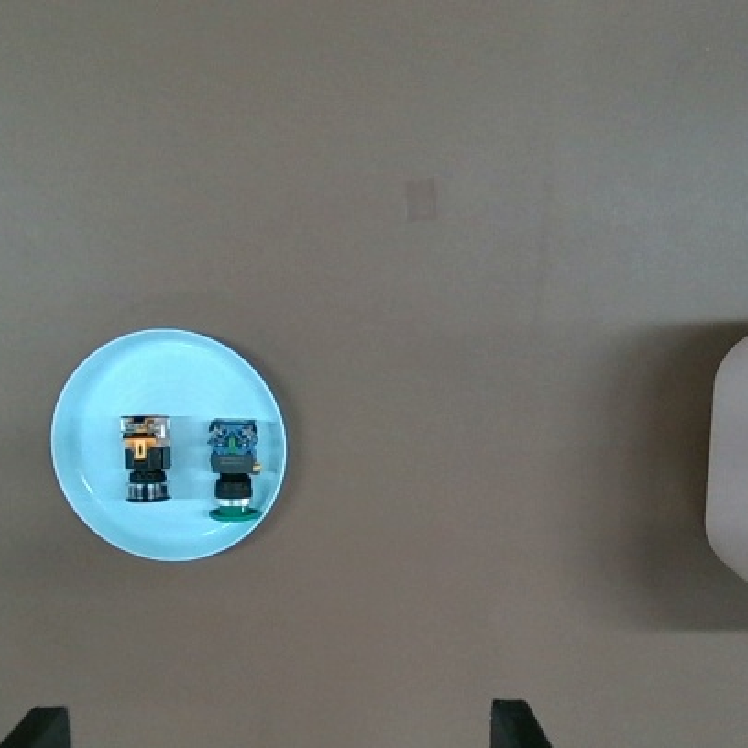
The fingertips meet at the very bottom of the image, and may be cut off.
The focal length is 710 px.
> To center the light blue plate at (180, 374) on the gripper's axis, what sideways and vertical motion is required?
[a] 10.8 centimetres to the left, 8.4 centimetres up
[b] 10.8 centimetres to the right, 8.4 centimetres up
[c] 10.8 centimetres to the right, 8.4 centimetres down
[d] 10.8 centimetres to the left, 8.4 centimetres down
a
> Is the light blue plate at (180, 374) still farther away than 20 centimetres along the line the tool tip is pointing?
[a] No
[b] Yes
b
